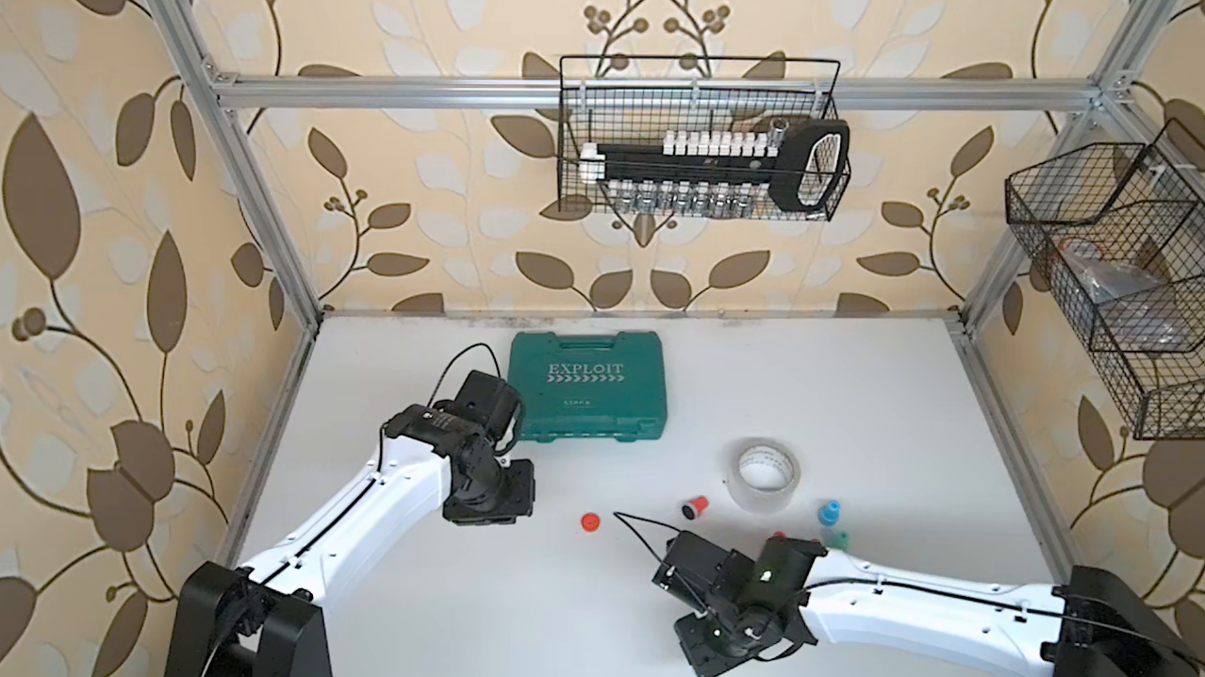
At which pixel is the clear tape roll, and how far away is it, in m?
(765, 475), 1.016 m
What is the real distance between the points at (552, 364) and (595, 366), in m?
0.067
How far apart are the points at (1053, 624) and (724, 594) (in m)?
0.257
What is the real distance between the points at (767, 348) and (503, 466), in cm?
57.2
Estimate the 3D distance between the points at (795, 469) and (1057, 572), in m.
0.376
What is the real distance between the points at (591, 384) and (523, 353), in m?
0.130
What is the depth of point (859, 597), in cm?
53.7
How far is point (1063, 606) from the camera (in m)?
0.459
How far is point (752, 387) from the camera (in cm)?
117.8
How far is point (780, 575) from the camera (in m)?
0.591
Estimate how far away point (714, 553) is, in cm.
65.4
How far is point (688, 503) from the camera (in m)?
0.973
